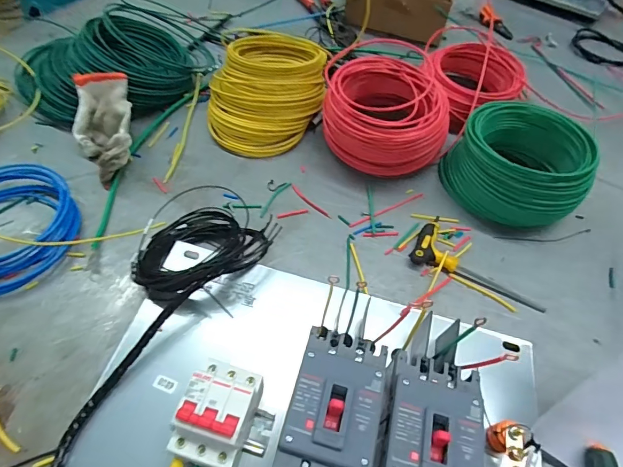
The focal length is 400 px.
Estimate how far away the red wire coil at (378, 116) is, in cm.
61.1
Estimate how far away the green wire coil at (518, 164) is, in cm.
57.1
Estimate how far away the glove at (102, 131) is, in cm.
57.9
